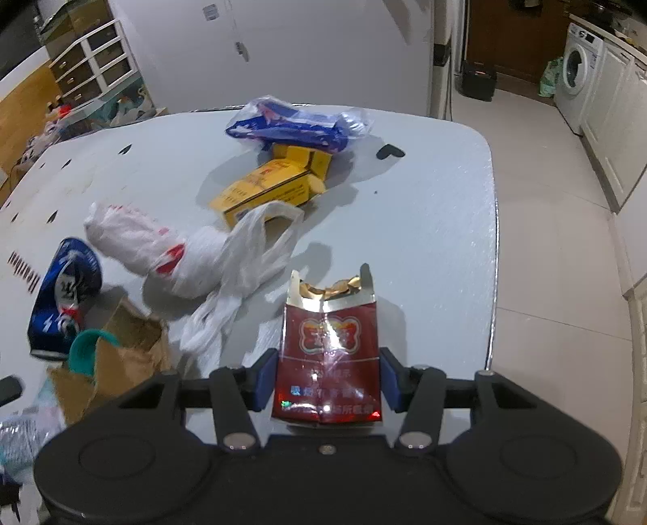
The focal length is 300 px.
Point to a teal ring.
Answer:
[83,351]

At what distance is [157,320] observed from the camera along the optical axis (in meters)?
0.181

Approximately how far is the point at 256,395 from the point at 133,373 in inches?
4.33

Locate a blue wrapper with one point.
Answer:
(299, 125)

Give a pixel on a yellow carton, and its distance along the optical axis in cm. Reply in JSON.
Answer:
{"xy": [267, 190], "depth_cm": 20.9}

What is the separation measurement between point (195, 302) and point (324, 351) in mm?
122

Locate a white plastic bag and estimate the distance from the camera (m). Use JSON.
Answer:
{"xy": [190, 255], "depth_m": 0.184}

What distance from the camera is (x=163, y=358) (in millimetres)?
161

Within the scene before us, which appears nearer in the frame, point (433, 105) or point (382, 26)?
point (382, 26)

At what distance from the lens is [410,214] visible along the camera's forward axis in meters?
0.227

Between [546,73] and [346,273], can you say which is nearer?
[346,273]

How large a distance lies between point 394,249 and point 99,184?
0.437m

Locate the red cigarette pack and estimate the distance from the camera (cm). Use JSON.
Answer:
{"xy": [330, 343], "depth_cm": 14.0}

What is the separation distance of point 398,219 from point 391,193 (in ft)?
0.099

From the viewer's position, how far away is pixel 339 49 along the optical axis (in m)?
0.669

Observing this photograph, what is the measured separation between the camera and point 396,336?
0.180 metres

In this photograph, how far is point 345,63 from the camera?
2.325ft

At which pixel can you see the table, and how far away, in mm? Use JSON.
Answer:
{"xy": [437, 210], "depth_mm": 226}

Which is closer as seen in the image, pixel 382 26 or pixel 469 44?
pixel 382 26

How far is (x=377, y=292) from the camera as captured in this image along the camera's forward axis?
19.6 cm

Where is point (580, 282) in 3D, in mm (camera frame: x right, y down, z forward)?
(1043, 11, 935)

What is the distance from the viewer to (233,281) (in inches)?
7.20

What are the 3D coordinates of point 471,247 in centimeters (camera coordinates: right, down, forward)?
(10.4, -2.4, 20.5)
